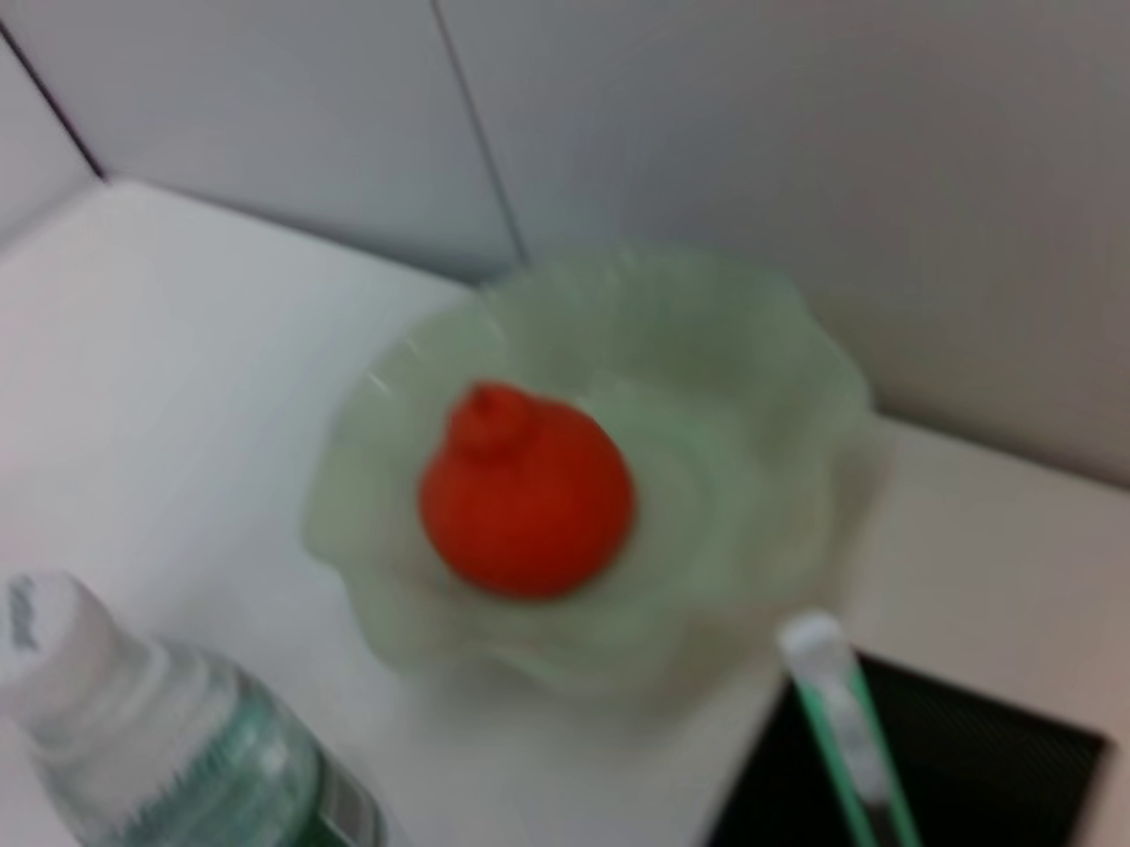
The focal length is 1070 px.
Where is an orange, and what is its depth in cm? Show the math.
Position in the image: (527, 491)
Opposite edges: (435, 454), (623, 543)
Apparent size = √((623 − 435)² + (543 − 454)²) = 208 px
Real size ≈ 7.9 cm
Depth = focal length × real size / apparent size = 1070 × 7.9 / 208 = 40.6 cm
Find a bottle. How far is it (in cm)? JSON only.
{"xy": [126, 740], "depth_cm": 25.8}
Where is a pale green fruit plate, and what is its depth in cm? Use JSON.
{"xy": [742, 408], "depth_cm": 44.8}
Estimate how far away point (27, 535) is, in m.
0.526
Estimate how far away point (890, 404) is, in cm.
45.8
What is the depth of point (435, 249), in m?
0.592
